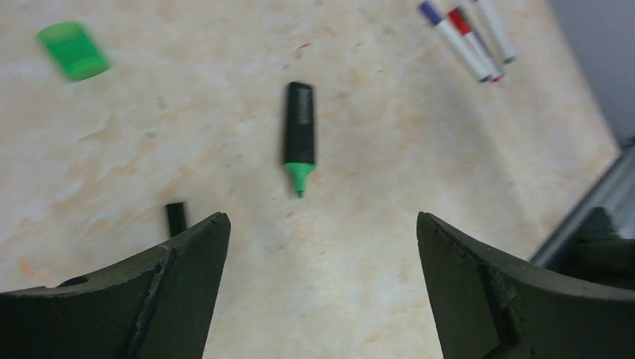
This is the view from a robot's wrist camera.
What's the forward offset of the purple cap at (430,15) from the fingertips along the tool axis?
0.307 m
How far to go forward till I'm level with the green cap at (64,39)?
0.117 m
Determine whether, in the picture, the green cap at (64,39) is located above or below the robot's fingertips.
above
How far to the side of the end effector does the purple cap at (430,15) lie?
0.125 m right
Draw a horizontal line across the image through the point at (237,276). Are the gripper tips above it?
yes
